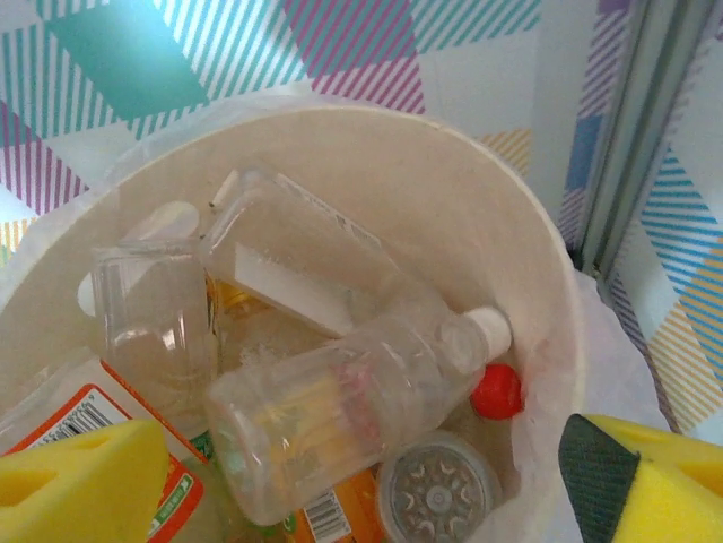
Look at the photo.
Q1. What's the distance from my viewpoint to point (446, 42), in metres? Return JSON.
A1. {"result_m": 0.327}

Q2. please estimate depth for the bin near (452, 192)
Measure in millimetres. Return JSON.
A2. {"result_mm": 235}

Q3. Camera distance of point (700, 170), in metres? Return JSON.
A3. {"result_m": 0.315}

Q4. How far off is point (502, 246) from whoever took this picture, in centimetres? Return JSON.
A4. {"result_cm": 21.4}

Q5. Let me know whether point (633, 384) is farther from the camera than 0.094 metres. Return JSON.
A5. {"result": true}

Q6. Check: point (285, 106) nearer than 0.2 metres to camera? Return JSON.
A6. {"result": false}

